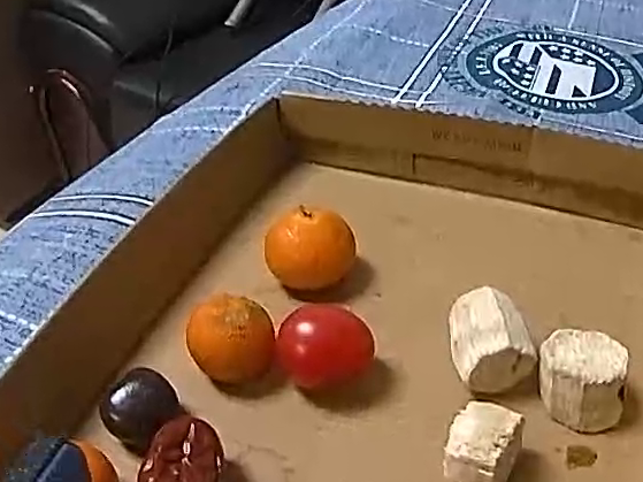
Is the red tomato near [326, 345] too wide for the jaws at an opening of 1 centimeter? Yes
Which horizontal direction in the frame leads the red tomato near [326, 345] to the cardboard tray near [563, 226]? right
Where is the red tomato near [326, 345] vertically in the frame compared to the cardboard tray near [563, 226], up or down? down
